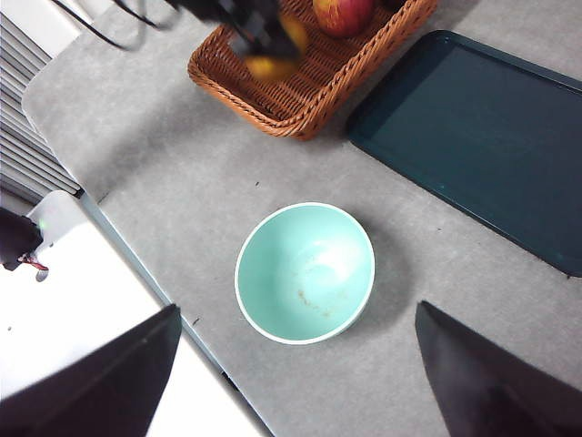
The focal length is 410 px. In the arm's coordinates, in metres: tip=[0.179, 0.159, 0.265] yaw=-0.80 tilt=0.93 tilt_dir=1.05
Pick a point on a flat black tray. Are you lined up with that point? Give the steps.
Flat black tray: at (482, 137)
Going straight down, the gripper lands at: (402, 397)
Offset right in the picture ≈ 0.100 m
Offset up in the picture ≈ 0.224 m
Picture right, in the arm's axes = (cos(yaw), sin(yaw)) = (cos(-0.80), sin(-0.80)) = (0.697, -0.717)
Picture up, in the arm's axes = (-sin(yaw), cos(yaw)) = (0.717, 0.697)
Move = offset right * picture right + offset up * picture up = 0.100 * (0.697, -0.717) + 0.224 * (0.717, 0.697) = (0.230, 0.084) m
Target = tip + move = (0.179, 0.159) + (0.230, 0.084) = (0.409, 0.243) m
Distance to move = sqrt(0.230^2 + 0.084^2) = 0.245 m
Lined up (within 0.02 m)? 0.245 >= 0.02, so no
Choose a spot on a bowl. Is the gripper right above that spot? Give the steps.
Bowl: at (305, 274)
Going straight down, the gripper lands at: (402, 397)
Offset right in the picture ≈ -0.078 m
Offset up in the picture ≈ 0.108 m
Picture right, in the arm's axes = (cos(yaw), sin(yaw)) = (cos(-0.80), sin(-0.80)) = (0.697, -0.717)
Picture up, in the arm's axes = (-sin(yaw), cos(yaw)) = (0.717, 0.697)
Move = offset right * picture right + offset up * picture up = -0.078 * (0.697, -0.717) + 0.108 * (0.717, 0.697) = (0.023, 0.131) m
Target = tip + move = (0.179, 0.159) + (0.023, 0.131) = (0.202, 0.290) m
Distance to move = sqrt(0.023^2 + 0.131^2) = 0.133 m
Lined up (within 0.02 m)? 0.133 >= 0.02, so no
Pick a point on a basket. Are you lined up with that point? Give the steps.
Basket: at (309, 82)
Going straight down, the gripper lands at: (402, 397)
Offset right in the picture ≈ -0.066 m
Offset up in the picture ≈ 0.338 m
Picture right, in the arm's axes = (cos(yaw), sin(yaw)) = (cos(-0.80), sin(-0.80)) = (0.697, -0.717)
Picture up, in the arm's axes = (-sin(yaw), cos(yaw)) = (0.717, 0.697)
Move = offset right * picture right + offset up * picture up = -0.066 * (0.697, -0.717) + 0.338 * (0.717, 0.697) = (0.196, 0.283) m
Target = tip + move = (0.179, 0.159) + (0.196, 0.283) = (0.375, 0.442) m
Distance to move = sqrt(0.196^2 + 0.283^2) = 0.344 m
Lined up (within 0.02 m)? 0.344 >= 0.02, so no
